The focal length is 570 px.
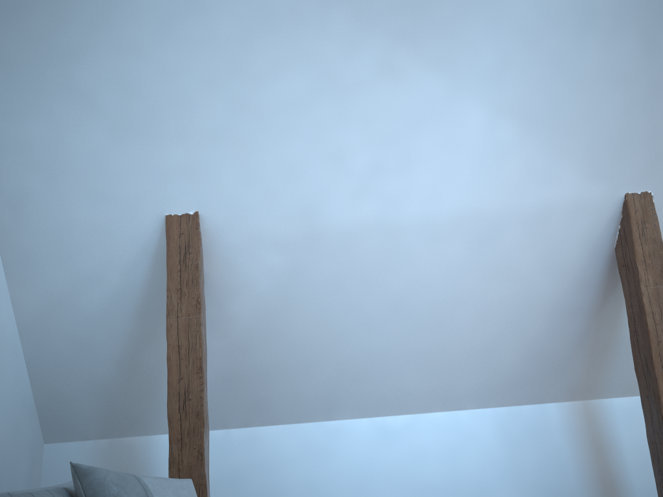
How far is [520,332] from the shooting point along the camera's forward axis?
3.05 m

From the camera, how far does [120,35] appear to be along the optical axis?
7.70ft

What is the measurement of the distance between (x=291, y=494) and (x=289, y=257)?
1251 mm

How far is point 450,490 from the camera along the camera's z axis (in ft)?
9.97

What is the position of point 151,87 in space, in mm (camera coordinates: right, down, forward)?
(-760, -681, 2429)

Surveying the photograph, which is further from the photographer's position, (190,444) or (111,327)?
(111,327)

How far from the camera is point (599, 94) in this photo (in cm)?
265

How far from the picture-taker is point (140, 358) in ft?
9.40

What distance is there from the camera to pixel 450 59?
2.52 m

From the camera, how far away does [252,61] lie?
2436mm

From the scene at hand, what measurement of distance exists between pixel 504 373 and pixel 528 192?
1.01m

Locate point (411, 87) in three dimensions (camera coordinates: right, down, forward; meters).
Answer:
(0.35, -0.72, 2.54)

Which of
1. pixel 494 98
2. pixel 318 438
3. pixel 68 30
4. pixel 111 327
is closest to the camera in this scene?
pixel 68 30

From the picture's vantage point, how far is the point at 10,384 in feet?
8.68

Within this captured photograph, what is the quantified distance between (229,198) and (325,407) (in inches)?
49.3

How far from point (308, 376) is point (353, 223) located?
2.83ft

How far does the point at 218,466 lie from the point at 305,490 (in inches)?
18.5

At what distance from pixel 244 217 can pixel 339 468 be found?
56.4 inches

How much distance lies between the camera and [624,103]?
2.67 metres

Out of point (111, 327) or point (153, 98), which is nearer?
point (153, 98)

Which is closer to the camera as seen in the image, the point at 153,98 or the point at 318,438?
the point at 153,98

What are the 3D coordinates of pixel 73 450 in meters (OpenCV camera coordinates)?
(-1.34, 1.05, 2.98)

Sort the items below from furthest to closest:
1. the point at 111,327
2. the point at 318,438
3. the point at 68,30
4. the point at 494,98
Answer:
the point at 318,438, the point at 111,327, the point at 494,98, the point at 68,30
